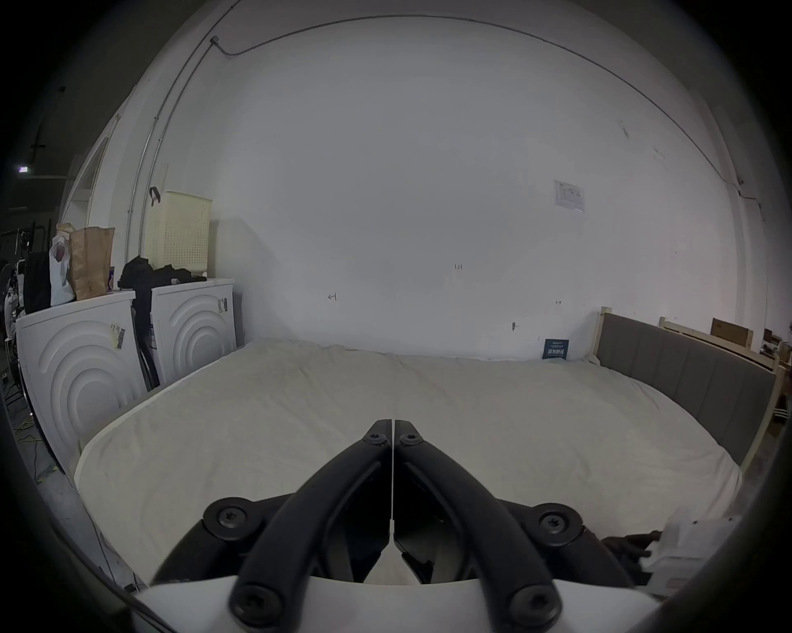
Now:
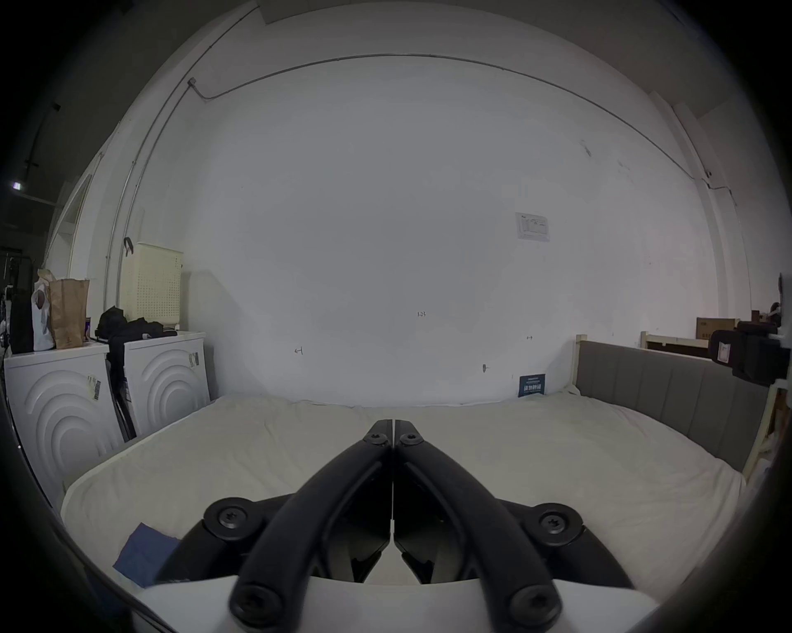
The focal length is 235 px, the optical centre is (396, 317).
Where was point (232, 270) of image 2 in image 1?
[264, 216]
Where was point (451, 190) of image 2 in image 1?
[492, 150]
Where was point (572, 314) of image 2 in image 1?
[599, 286]
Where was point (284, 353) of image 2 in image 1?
[317, 299]
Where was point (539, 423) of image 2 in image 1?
[563, 383]
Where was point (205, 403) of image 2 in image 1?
[231, 349]
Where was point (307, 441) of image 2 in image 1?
[344, 382]
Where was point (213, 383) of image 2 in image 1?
[240, 329]
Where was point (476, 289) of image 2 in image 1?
[512, 248]
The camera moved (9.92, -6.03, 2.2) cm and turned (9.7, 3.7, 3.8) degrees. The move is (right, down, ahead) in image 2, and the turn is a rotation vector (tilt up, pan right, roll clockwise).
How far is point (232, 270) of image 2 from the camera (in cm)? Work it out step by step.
In image 1: (264, 216)
Lens distortion: too large to triangulate
Estimated depth ≈ 118.1 cm
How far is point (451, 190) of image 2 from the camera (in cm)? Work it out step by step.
In image 1: (492, 150)
Lens distortion: too large to triangulate
Estimated depth ≈ 116.6 cm
